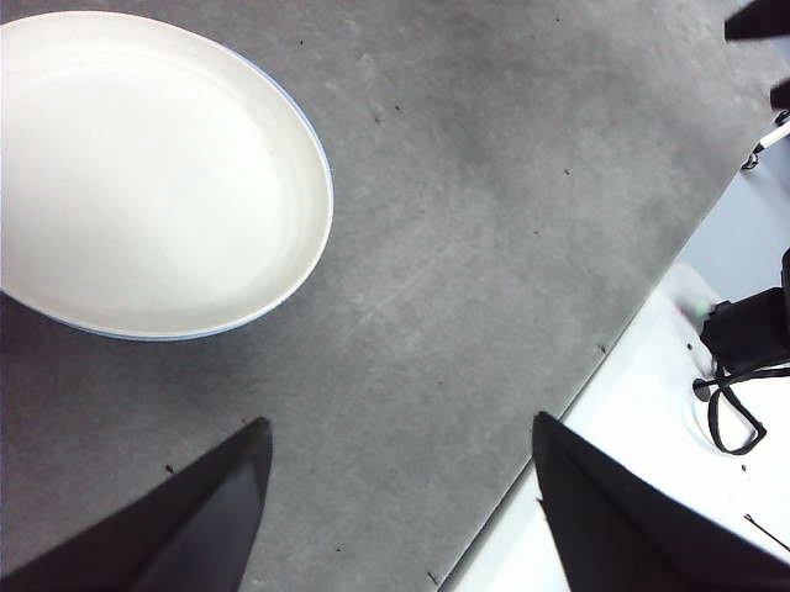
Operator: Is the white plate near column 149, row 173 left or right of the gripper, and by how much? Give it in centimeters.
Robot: Left by 14.0 cm
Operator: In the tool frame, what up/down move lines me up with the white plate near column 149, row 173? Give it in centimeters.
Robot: Up by 2.7 cm
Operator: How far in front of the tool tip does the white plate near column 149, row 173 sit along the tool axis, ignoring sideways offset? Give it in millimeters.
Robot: 207 mm
